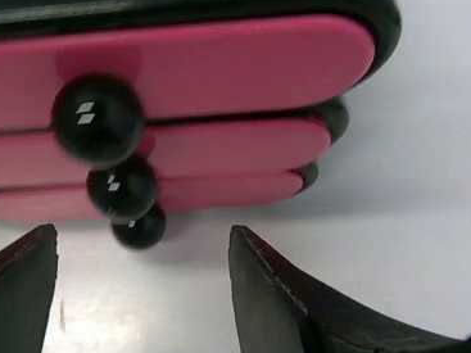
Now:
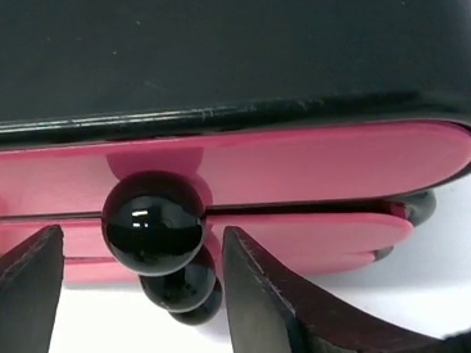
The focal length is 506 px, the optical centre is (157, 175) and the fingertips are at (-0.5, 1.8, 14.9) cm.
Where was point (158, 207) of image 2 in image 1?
[102, 100]
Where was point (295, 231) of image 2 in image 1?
[229, 147]
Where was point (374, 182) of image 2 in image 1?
[292, 88]
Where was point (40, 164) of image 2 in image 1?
out of view
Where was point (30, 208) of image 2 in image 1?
out of view
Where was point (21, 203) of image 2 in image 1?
out of view
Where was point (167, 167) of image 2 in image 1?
[109, 68]
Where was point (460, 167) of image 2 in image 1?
[364, 70]
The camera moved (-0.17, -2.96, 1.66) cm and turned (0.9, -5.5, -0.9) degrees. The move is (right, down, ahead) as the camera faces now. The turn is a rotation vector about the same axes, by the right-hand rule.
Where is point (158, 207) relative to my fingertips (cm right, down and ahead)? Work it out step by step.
Same point in image 1: (102, 100)
Lens distortion: small
Without the rotation = (102, 100) rotated by (-0.9, 5.5, 0.9) degrees = (152, 108)
Parallax in y = 108 - 207 = -99 px
Pixels from centre = 108 - 175 = -67 px
Depth = (focal length × move down - pixels from centre × move ahead) / parallax = (506 × (-2.96) - (-67) × 1.66) / (-99) = (-1497.76 - (-111.22)) / (-99) = -1386.54 / (-99) = 14.0 cm
Right of the camera = (x - centre x) × depth / focal length = (158 - 157) × 14.0 / 506 = 0.0 cm
Down from the camera = (y - centre y) × depth / focal length = (207 - 175) × 14.0 / 506 = 0.9 cm
Offset = (right, down, depth) - fingertips = (0.0, 0.9, 14.0) - (-0.5, 1.8, 14.9) = (0.5, -0.9, -0.9) cm
Between the fingers? maybe
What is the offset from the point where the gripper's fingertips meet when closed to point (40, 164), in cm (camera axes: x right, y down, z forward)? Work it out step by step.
Same point in image 1: out of view, so can't triangulate
Depth ≈ 13.8 cm
Right of the camera = (x - centre x) × depth / focal length = (40 - 157) × 13.8 / 506 = -3.2 cm
Down from the camera = (y - centre y) × depth / focal length = (164 - 175) × 13.8 / 506 = -0.3 cm
Offset = (right, down, depth) - fingertips = (-3.2, -0.3, 13.8) - (-0.5, 1.8, 14.9) = (-2.7, -2.1, -1.1) cm
Between the fingers? no
